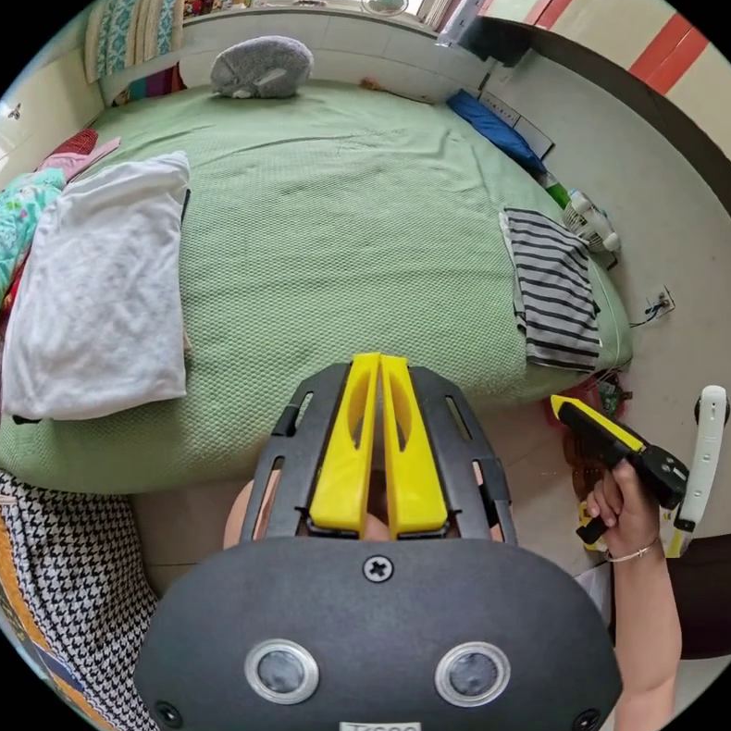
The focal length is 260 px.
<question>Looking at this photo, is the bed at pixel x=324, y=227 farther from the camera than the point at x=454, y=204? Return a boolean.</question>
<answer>False</answer>
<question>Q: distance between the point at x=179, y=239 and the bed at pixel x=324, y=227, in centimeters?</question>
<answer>29.6 centimetres</answer>
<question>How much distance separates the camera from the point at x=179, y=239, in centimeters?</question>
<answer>32.9 centimetres</answer>
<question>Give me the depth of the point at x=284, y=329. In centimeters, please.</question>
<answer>42.1 centimetres</answer>
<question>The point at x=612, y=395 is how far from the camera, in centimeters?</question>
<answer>87.1 centimetres</answer>
